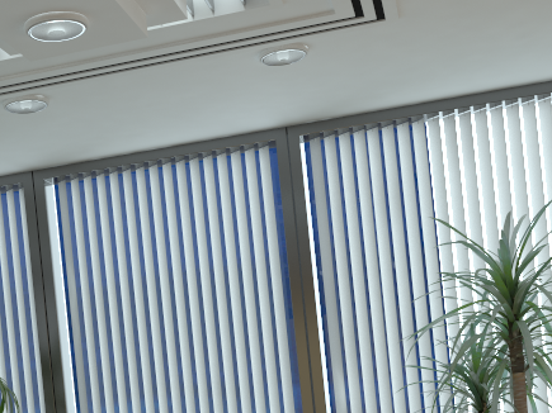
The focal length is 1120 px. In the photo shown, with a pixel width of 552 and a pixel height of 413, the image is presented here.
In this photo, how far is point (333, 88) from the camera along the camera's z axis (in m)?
5.86

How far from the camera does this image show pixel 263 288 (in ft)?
21.1

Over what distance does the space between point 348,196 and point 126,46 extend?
2.00m

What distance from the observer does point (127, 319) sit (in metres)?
6.54

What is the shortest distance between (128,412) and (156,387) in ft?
0.75

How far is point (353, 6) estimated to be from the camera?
4.77 m

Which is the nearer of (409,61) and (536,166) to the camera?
(409,61)

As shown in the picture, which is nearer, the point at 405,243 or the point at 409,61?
the point at 409,61

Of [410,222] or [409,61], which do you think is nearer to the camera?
[409,61]

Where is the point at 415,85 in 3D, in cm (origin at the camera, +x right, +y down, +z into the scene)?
(69, -59, 601)

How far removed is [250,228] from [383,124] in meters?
0.92

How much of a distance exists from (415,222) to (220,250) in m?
1.09

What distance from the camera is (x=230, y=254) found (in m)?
6.51

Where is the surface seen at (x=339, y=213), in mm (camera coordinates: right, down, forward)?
(348, 46, 6424)

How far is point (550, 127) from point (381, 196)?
36.5 inches

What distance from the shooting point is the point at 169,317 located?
6492mm

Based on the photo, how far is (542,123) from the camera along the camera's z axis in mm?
6356

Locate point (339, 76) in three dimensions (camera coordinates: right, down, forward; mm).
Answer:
(293, -606, 5687)

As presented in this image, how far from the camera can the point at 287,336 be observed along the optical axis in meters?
6.42

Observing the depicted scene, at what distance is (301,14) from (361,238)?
1.94 meters

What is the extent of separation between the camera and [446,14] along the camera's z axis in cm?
504
